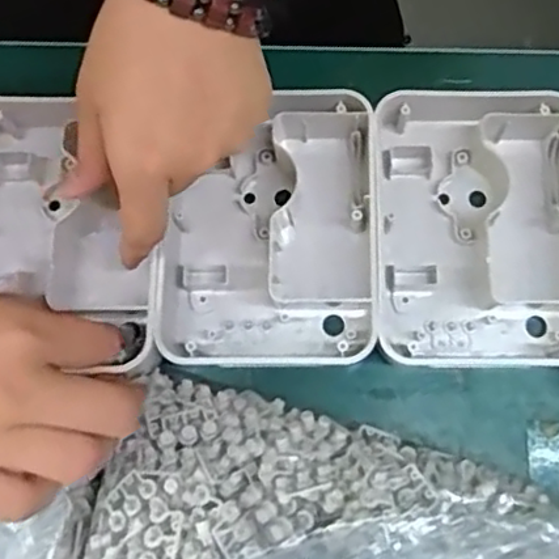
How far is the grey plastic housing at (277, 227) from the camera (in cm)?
37.2
